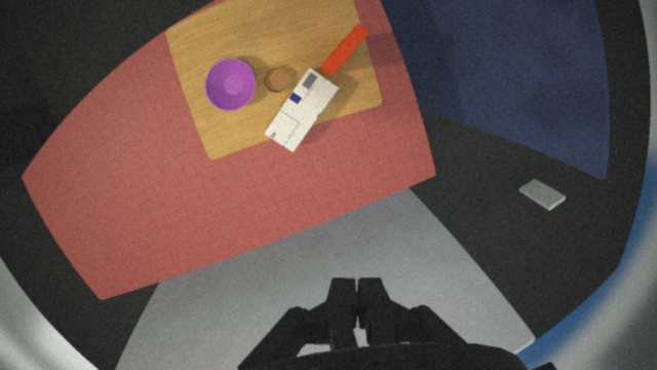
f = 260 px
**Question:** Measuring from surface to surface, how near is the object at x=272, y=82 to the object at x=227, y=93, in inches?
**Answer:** 0.7 inches

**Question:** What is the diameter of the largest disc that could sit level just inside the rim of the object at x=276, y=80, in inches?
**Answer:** 1.9 inches

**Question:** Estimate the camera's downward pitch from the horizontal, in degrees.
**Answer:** 68°

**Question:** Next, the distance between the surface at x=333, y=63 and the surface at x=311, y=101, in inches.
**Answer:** 4.6 inches

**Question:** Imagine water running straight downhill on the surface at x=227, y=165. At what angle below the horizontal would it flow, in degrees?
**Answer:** 0°

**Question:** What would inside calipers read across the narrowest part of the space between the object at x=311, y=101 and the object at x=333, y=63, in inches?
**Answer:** 0.4 inches

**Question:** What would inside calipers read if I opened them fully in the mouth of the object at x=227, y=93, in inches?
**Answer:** 3.7 inches

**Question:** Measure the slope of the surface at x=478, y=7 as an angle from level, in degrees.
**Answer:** 90°

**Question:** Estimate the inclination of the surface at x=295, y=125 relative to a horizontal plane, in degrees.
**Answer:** 0°

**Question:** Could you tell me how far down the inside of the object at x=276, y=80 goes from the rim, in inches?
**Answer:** 0.5 inches

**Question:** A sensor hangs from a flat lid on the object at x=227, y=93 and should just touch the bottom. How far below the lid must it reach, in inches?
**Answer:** 1.2 inches

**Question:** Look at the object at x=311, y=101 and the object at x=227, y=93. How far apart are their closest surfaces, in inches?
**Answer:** 2.3 inches

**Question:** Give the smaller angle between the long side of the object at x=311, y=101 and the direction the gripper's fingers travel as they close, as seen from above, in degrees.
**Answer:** 54°

